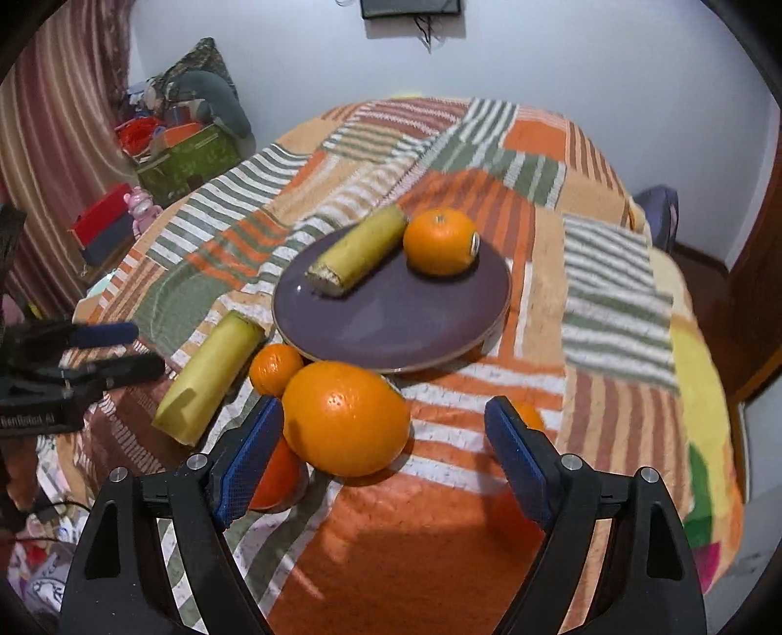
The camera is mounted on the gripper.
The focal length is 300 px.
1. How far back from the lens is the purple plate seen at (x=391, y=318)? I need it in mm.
227 millimeters from the camera.
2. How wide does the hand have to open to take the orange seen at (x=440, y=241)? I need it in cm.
6.3 centimeters or so.
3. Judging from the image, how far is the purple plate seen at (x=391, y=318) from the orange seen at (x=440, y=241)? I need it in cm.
Roughly 7.1 centimeters.
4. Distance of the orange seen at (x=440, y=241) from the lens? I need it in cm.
22.5 centimeters or so.
